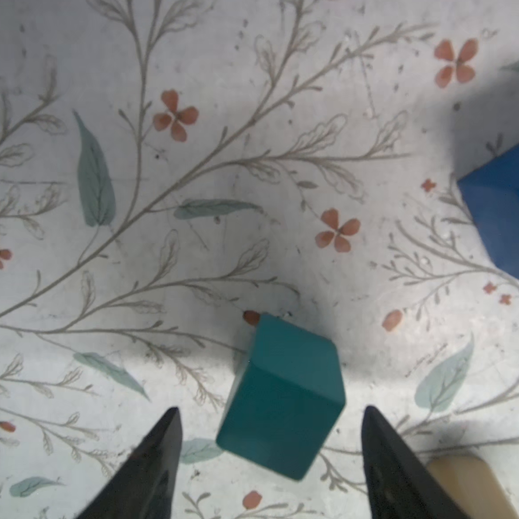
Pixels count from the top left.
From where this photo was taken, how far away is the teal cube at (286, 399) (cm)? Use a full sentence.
The teal cube at (286, 399) sits 8.4 cm from the camera.

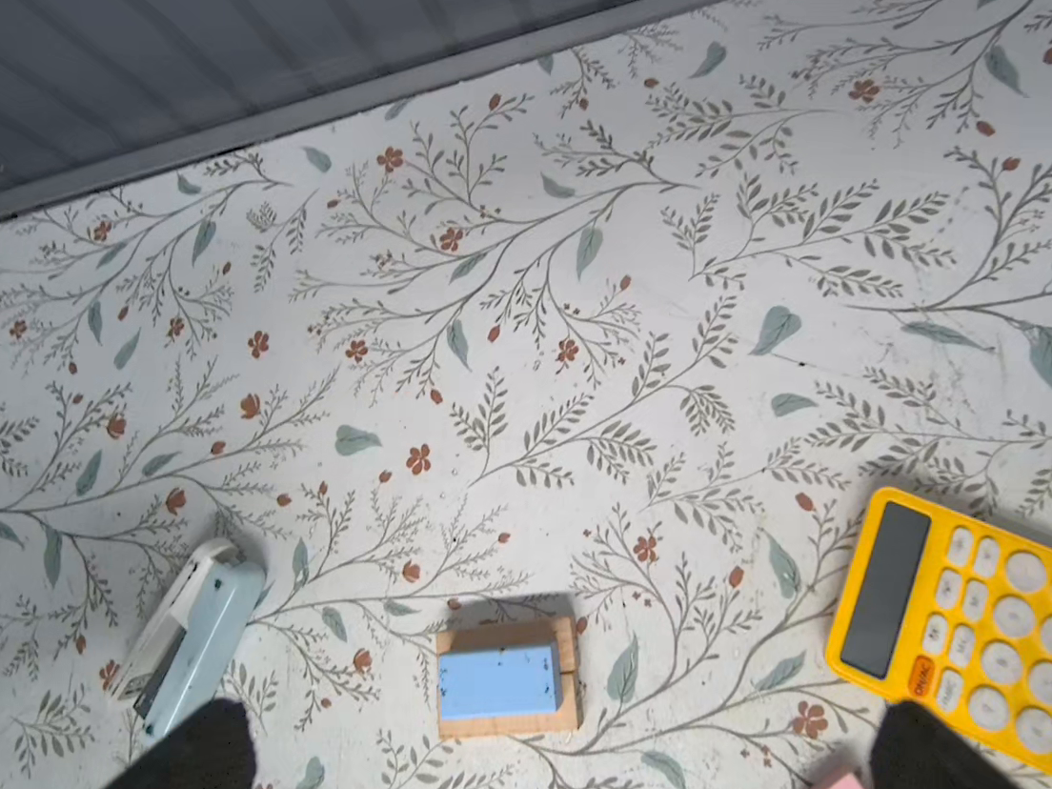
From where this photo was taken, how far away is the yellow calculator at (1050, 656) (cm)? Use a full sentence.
The yellow calculator at (1050, 656) sits 28.1 cm from the camera.

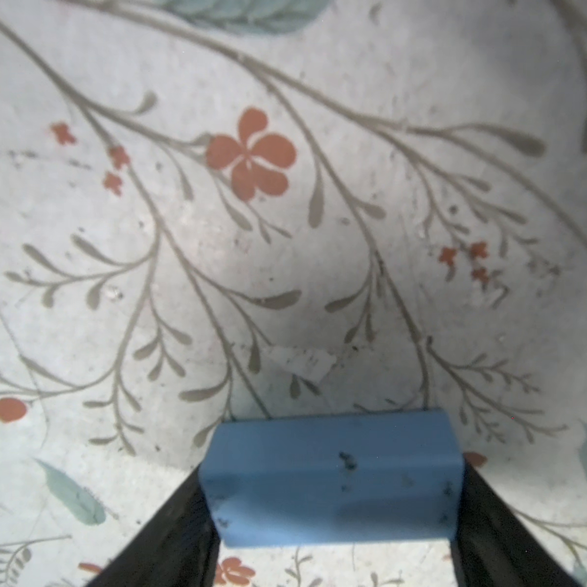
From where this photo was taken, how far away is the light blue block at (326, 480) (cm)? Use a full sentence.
The light blue block at (326, 480) sits 7.6 cm from the camera.

